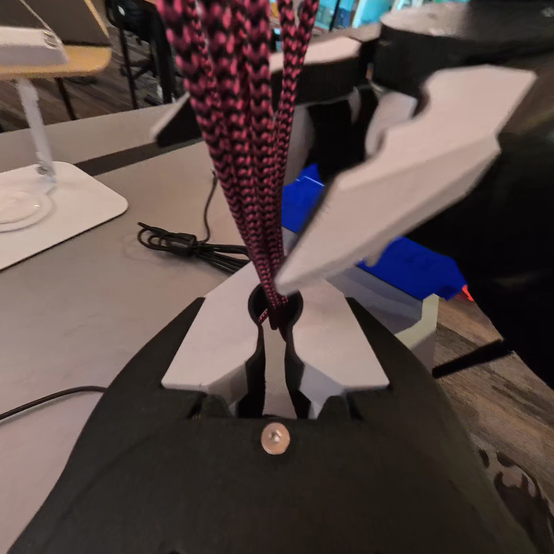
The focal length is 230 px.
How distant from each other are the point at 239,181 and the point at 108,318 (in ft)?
0.846

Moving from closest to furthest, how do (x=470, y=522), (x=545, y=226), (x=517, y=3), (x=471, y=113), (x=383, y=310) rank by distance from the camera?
(x=470, y=522) → (x=471, y=113) → (x=517, y=3) → (x=545, y=226) → (x=383, y=310)

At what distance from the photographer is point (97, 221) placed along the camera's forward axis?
317mm

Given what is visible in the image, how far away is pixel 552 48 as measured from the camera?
74mm

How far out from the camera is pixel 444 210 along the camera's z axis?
14.8 centimetres

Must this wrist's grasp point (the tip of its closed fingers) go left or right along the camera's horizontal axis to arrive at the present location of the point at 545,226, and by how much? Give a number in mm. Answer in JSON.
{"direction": "right", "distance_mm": 143}

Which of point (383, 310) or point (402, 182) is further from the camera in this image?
point (383, 310)

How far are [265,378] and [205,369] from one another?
0.192 meters

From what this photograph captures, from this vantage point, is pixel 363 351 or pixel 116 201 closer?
pixel 363 351

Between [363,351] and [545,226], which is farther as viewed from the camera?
[545,226]

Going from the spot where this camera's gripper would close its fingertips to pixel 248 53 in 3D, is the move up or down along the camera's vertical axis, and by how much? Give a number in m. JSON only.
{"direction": "up", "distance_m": 0.027}

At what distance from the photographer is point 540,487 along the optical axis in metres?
0.281

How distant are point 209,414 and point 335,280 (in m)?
0.315

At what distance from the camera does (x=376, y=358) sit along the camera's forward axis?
70 mm

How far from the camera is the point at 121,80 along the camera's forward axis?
7.971 feet

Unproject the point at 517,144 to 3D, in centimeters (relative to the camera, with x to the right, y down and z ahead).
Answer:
(12.2, -6.7, 11.8)

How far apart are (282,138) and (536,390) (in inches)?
71.51

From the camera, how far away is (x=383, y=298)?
0.350m

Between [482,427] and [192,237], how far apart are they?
4.535ft

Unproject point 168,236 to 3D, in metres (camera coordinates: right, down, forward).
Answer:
(-0.144, -0.054, 0.307)

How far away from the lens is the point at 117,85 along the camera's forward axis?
232.9 cm

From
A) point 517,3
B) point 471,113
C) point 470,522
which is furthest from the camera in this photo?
point 517,3

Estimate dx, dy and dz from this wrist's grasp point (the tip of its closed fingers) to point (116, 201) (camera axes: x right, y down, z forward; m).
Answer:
(-0.239, -0.097, 0.195)

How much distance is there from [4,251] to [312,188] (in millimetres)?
372

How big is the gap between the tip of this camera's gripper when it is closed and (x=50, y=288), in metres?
0.265

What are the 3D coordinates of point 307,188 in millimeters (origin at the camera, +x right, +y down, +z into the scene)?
(42, -124, 326)

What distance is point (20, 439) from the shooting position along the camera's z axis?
0.176 m
